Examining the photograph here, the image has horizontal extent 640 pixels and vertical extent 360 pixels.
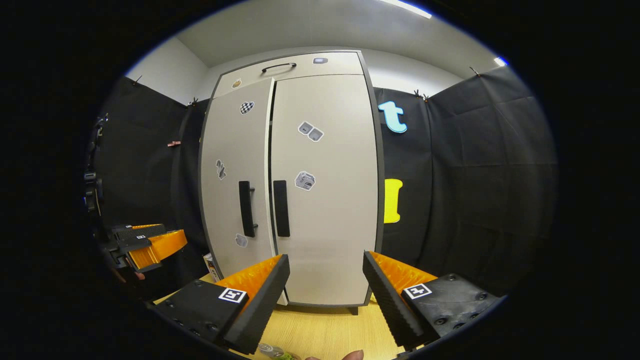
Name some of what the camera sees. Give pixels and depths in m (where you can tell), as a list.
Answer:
- small box [211, 268]: 0.487 m
- bottle [272, 350]

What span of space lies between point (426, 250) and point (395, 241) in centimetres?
29.3

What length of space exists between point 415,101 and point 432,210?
0.978 m

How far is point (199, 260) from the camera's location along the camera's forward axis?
0.638 meters

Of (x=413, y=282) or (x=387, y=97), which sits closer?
(x=413, y=282)

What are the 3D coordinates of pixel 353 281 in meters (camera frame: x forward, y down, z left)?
(0.368, 0.311, -0.092)

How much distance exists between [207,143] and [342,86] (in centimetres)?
41.4

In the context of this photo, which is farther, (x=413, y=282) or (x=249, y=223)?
(x=249, y=223)

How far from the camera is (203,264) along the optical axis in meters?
0.647

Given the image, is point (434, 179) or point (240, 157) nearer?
point (240, 157)

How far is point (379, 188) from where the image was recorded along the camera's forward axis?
0.352 m

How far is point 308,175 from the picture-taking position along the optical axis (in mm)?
356

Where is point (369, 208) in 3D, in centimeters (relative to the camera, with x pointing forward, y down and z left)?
(35.5, 6.5, -11.3)

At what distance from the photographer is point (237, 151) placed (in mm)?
345

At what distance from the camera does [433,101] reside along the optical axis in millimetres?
875

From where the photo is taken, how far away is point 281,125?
353 millimetres

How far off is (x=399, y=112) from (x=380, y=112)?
0.159 m

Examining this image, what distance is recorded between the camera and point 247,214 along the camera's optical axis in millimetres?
327
